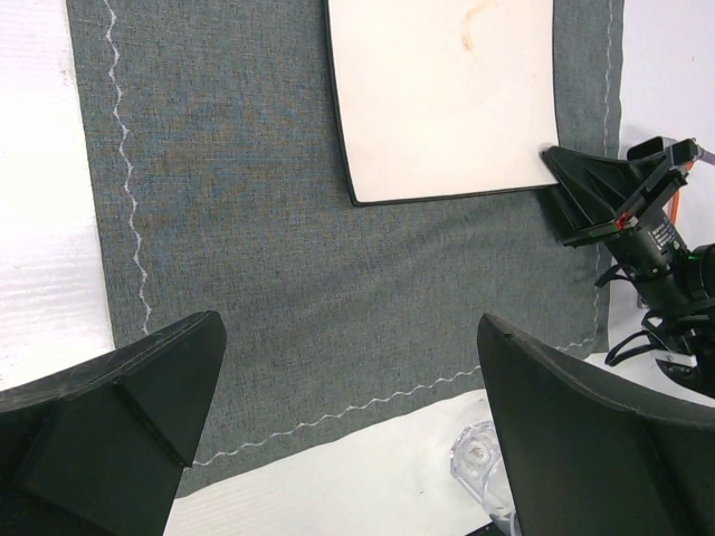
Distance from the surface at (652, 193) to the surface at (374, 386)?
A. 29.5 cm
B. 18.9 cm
A

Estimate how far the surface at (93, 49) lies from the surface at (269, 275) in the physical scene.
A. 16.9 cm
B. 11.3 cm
A

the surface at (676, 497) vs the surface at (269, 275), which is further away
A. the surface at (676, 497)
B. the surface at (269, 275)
B

